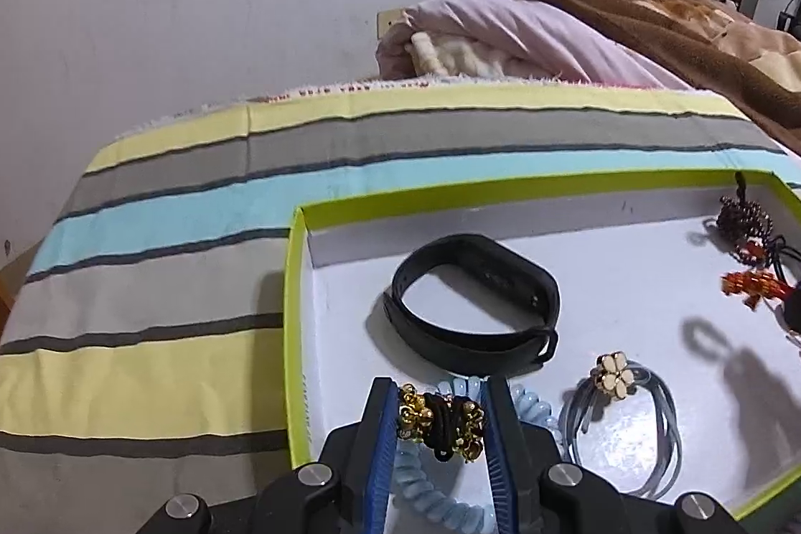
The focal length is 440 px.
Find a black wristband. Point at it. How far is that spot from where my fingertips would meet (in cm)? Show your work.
Where the fingertips would meet: at (441, 390), depth: about 13.1 cm
Black wristband: at (497, 268), depth: about 17.2 cm
Ahead = object depth - fingertip depth = 17.2 - 13.1 = 4.1 cm
Right of the fingertips: about 2.2 cm
Down from the fingertips: about -3.8 cm
Distance = sqrt(ahead^2 + right^2 + down^2) = sqrt(4.1^2 + 2.2^2 + (-3.8)^2) = 6.0 cm
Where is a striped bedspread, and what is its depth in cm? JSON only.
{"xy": [133, 387], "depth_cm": 14.1}
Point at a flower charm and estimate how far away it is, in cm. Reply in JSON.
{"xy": [612, 377], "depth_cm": 14.1}
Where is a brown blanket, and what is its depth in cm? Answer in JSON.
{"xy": [740, 70], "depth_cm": 50.6}
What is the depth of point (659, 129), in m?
0.300
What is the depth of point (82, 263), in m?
0.183
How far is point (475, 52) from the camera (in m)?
0.537
